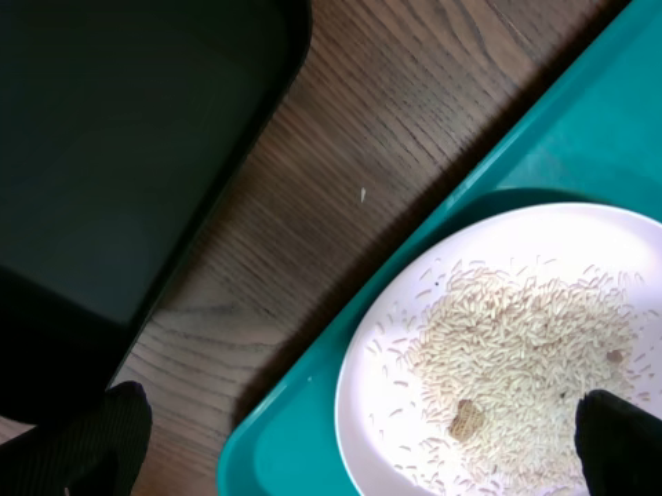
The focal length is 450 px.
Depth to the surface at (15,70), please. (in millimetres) about 178 mm
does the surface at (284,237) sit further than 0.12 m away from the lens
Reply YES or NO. YES
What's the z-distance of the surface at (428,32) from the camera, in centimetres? about 17.2 cm
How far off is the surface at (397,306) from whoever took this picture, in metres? about 0.197 m
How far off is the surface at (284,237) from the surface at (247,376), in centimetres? about 7.2 cm
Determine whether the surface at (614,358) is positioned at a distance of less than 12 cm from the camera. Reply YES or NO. NO
